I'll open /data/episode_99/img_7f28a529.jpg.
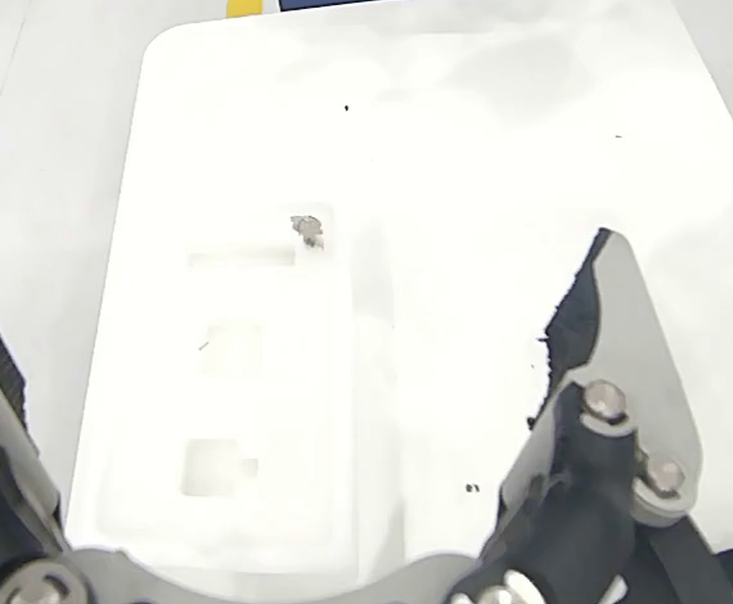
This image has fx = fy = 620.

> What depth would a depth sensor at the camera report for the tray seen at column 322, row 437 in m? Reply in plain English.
I'd say 0.499 m.
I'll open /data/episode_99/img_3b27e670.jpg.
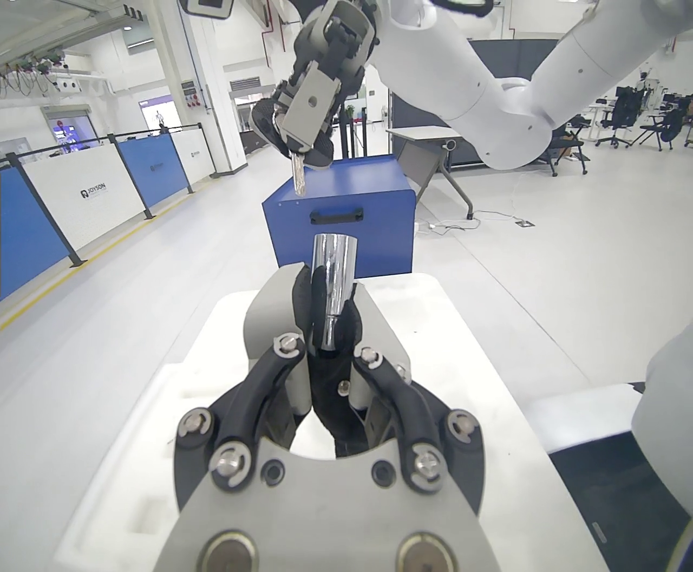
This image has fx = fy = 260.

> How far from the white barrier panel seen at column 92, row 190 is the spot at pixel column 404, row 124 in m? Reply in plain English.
Around 4.200 m, point to point.
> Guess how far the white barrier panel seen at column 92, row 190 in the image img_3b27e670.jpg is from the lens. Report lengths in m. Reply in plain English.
About 3.072 m.
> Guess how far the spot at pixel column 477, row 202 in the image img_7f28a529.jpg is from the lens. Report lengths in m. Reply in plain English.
0.582 m.
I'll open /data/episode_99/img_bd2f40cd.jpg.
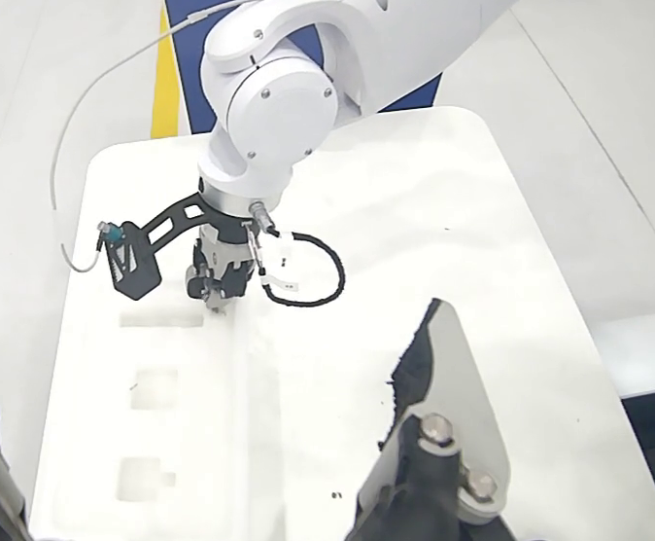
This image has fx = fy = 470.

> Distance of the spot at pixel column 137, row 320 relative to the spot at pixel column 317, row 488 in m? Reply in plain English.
About 0.261 m.
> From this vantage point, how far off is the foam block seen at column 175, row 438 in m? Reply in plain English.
The camera is 0.440 m from the foam block seen at column 175, row 438.
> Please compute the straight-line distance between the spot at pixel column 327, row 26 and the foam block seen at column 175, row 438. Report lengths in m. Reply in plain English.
0.379 m
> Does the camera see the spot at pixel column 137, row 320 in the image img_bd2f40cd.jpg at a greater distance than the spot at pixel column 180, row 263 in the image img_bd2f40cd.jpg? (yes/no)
No
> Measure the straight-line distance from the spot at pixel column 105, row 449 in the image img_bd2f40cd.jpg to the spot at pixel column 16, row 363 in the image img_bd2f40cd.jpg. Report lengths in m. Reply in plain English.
They're about 0.934 m apart.
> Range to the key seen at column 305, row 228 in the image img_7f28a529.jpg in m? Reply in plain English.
0.537 m, roughly.
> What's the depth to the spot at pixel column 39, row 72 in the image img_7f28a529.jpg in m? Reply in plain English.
The camera is 1.507 m from the spot at pixel column 39, row 72 in the image img_7f28a529.jpg.
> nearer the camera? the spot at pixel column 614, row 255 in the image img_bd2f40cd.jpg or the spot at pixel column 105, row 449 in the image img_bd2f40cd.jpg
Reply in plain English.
The spot at pixel column 105, row 449 in the image img_bd2f40cd.jpg is nearer the lens.
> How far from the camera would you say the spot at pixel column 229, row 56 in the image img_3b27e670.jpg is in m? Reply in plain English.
Depth: 5.402 m.
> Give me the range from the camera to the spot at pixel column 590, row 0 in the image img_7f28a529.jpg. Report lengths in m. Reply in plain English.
Around 0.682 m.
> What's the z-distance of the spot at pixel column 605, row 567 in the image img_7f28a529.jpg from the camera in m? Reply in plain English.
Estimated at 0.078 m.
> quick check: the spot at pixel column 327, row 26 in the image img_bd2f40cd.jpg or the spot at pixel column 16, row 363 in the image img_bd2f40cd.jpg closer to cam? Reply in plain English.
The spot at pixel column 327, row 26 in the image img_bd2f40cd.jpg is closer.
